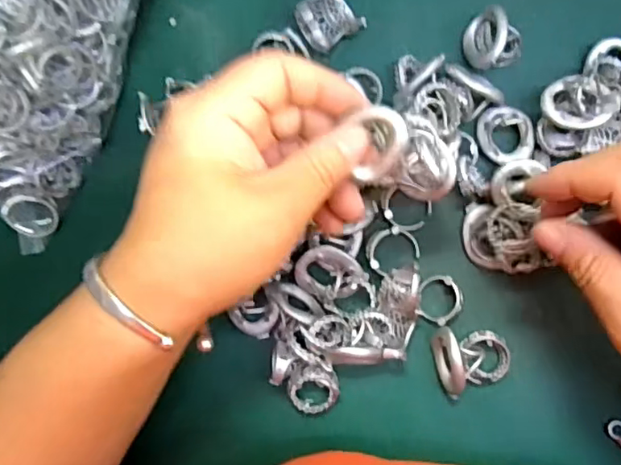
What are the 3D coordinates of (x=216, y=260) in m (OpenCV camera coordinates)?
(-0.032, 0.010, 0.210)

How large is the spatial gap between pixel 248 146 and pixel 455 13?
165 millimetres

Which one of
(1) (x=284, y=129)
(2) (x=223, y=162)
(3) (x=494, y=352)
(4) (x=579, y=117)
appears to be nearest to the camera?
(2) (x=223, y=162)

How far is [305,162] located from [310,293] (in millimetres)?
101

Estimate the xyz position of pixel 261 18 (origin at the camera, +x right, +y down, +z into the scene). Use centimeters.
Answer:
(-2.4, -11.4, 32.1)

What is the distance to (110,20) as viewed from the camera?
0.28 meters

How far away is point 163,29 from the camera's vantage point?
1.079 ft

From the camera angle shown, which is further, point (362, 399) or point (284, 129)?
point (362, 399)

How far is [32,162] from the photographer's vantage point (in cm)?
31.1

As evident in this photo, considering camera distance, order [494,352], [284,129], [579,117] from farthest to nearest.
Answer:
[494,352]
[579,117]
[284,129]

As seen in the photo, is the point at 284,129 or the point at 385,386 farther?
the point at 385,386

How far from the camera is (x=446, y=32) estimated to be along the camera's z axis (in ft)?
1.03

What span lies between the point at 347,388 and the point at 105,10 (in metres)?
0.22

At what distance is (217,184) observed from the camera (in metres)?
0.21

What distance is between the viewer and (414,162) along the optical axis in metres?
0.24

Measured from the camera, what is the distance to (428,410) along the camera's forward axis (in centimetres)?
30.1

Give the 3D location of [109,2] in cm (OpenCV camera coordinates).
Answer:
(-8.7, -10.2, 27.9)

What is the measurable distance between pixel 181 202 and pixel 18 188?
0.505ft

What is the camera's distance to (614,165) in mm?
203

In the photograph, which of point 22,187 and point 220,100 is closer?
point 220,100

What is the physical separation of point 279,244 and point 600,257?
124 mm

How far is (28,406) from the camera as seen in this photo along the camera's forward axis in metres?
0.22

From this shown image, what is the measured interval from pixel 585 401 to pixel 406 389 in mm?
97
